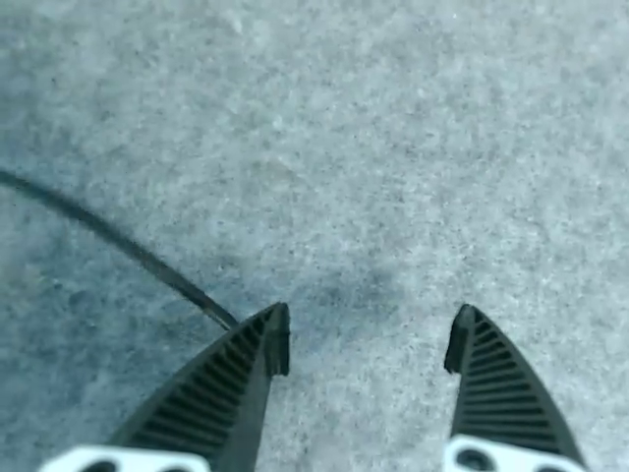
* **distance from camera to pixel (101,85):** 14.5 centimeters
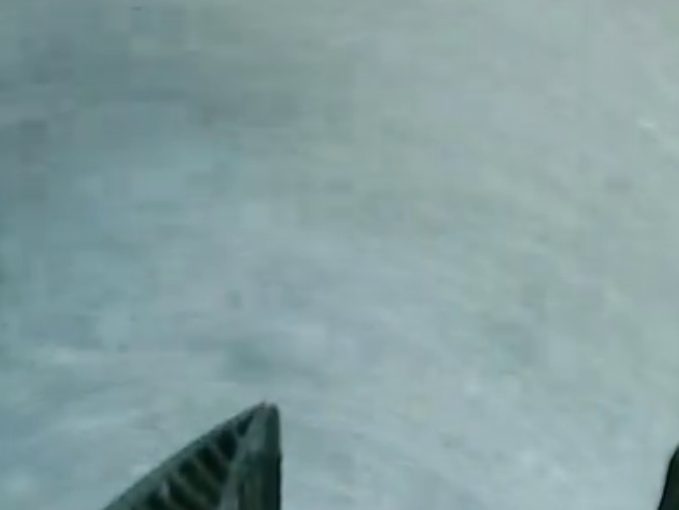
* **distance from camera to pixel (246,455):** 11.5 centimeters
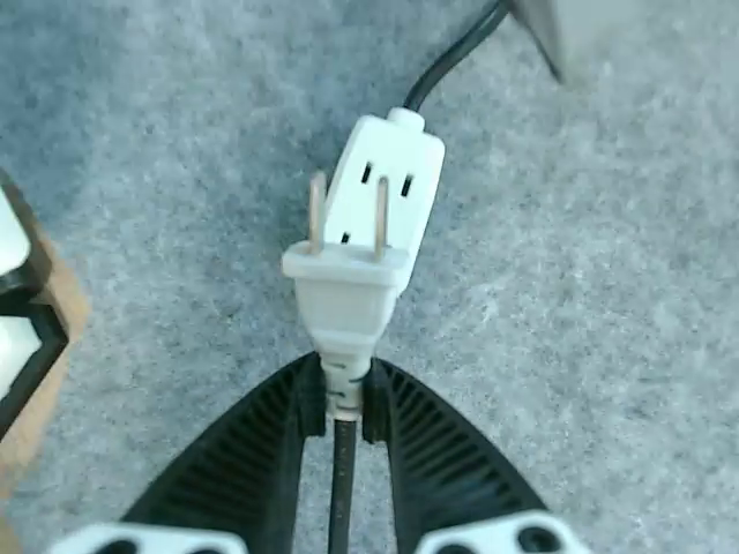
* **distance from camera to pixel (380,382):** 12.0 centimeters
